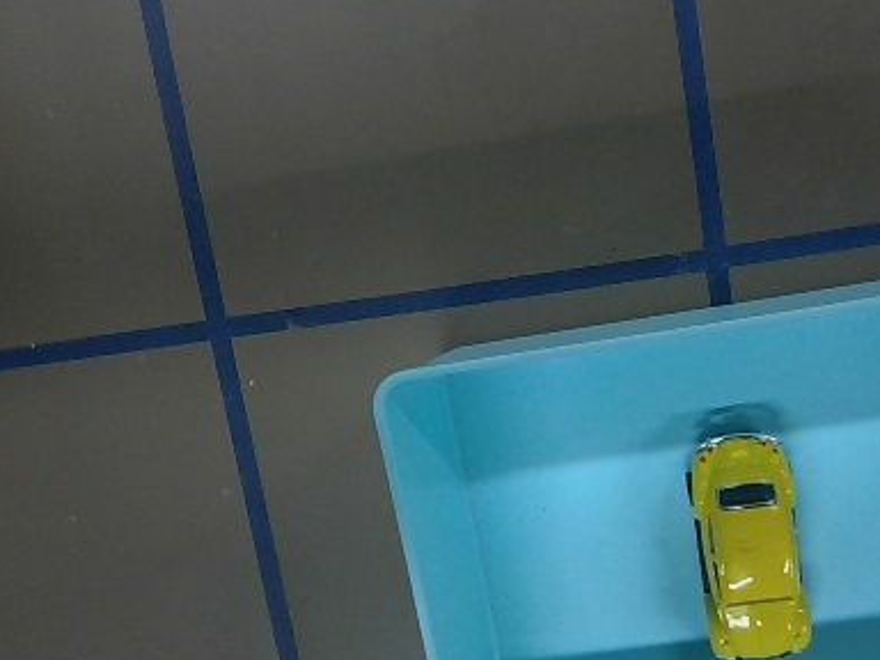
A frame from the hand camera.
**If you measured the car with a tape, what would you get along its longest side? I need it in mm.**
101 mm.

**What does the car measure across? I need it in mm.**
Something like 43 mm.

**Estimate the distance between the camera and the car. I need it in mm.**
The camera is 466 mm from the car.

